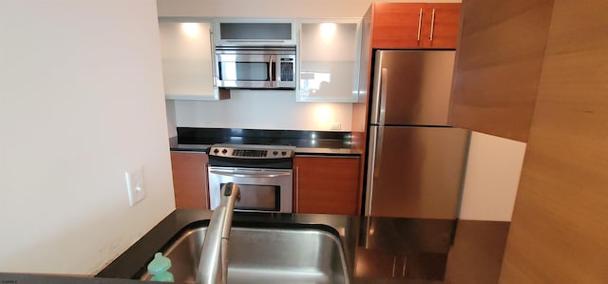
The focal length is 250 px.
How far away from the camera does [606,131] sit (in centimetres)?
30

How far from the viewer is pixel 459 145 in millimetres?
2014

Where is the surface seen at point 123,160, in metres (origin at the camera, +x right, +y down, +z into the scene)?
(-0.51, 0.05, 0.72)

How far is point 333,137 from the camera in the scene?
2.78 metres

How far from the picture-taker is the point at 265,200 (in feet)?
7.91

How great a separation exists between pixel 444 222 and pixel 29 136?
134 cm

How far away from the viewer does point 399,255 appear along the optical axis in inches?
33.4

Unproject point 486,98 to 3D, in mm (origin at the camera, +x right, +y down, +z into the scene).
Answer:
(432, -103, 602)

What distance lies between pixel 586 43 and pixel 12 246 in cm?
97

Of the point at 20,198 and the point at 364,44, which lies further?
the point at 364,44

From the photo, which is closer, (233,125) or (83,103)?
(83,103)

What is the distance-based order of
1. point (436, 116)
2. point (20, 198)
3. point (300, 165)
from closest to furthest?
point (20, 198), point (436, 116), point (300, 165)

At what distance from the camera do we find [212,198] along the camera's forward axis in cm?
241

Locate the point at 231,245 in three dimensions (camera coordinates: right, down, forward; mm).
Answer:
(-288, 410, 1009)

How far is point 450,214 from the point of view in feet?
7.14

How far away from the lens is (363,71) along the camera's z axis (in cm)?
219

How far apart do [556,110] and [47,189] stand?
93 centimetres

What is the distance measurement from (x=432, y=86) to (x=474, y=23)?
1.35 metres

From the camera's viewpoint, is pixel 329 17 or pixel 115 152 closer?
pixel 115 152

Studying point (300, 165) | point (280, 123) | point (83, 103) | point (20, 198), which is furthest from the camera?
point (280, 123)

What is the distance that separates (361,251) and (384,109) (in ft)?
4.34

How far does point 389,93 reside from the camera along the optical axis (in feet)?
6.33

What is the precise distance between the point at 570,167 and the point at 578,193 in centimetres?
3
